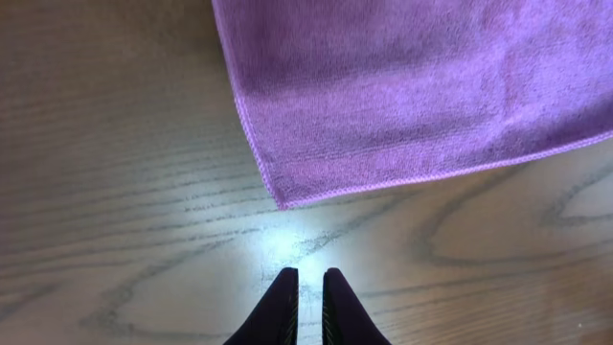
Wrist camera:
Q: fingers to the cloth at (398, 91) how far
A: 4.6 inches
B: 2.8 inches
A: A
